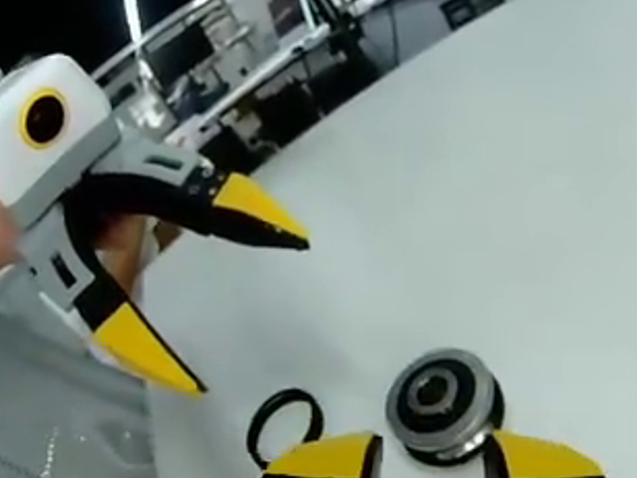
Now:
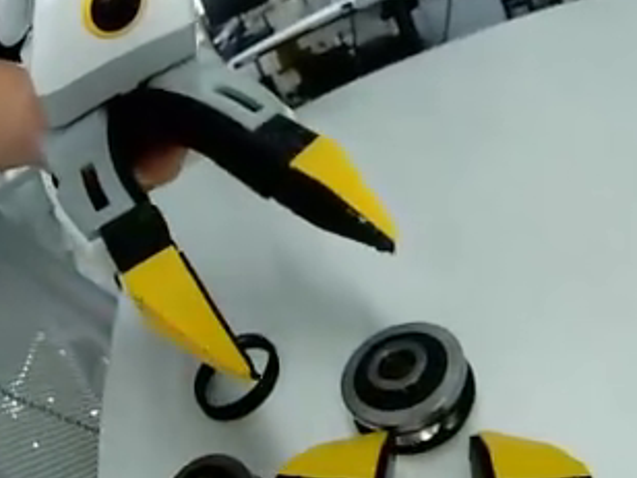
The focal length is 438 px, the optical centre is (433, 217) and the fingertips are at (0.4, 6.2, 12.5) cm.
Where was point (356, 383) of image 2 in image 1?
[399, 413]
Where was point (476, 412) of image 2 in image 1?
[507, 422]
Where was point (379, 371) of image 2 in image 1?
[418, 399]
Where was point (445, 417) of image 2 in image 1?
[479, 431]
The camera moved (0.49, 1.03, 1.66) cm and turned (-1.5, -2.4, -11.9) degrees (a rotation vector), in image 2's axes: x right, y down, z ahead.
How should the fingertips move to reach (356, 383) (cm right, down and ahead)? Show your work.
In image 1: (399, 413)
Lens distortion: large, but it has little effect on this depth
Corrected for the turn = (399, 413) rotated by (1.5, 2.4, 11.9) degrees = (380, 390)
Parallax in x = 380 - 356 = 24 px
Pixels from centre = 380 - 433 = -53 px
Depth = (focal length * move right - pixels from centre * move ahead) / parallax = (438 * 0.49 - (-53) * 1.66) / 24 = (214.62 - (-87.98)) / 24 = 302.6 / 24 = 12.6 cm
Right of the camera ≈ -2.3 cm
Down from the camera ≈ 5.1 cm
From the fingertips = (right, down, depth) - fingertips = (-2.3, 5.1, 12.6) - (0.4, 6.2, 12.5) = (-2.7, -1.1, 0.1) cm
If I closed now, would that point be between the fingertips? maybe
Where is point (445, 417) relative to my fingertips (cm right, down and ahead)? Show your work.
In image 1: (479, 431)
Lens distortion: too large to triangulate
Depth ≈ 12.3 cm
Right of the camera ≈ 0.4 cm
Down from the camera ≈ 6.1 cm
From the fingertips = (right, down, depth) - fingertips = (0.4, 6.1, 12.3) - (0.4, 6.2, 12.5) = (0.0, -0.1, -0.2) cm
If I closed now, would that point be between the fingertips? yes
